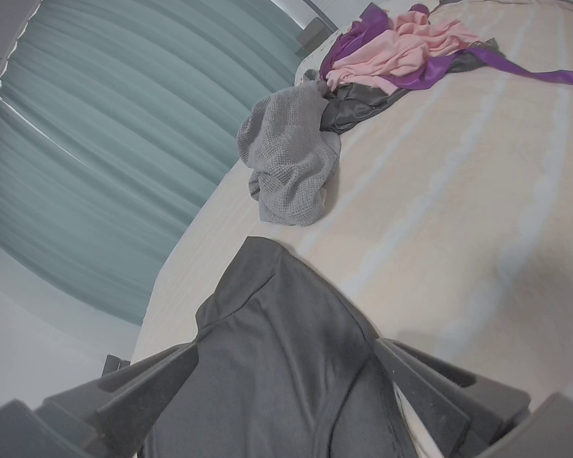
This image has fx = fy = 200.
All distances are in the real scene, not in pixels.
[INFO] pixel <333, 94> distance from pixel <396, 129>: 0.159 m
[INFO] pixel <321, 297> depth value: 0.145 m
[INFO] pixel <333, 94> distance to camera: 0.303 m
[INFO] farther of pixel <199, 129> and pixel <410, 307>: Pixel <199, 129>
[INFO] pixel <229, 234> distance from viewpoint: 0.424 m
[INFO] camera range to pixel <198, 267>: 0.481 m
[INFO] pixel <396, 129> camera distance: 0.205 m
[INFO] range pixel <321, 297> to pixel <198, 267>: 0.427 m
